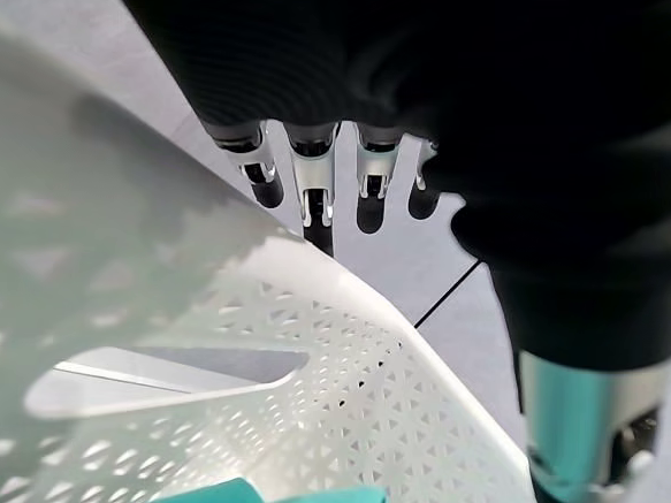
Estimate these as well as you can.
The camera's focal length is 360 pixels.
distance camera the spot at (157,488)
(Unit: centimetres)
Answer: 14.1
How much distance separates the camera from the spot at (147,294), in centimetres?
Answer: 9.7
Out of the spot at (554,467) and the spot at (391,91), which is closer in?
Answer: spot at (391,91)
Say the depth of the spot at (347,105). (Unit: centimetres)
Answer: 7.7
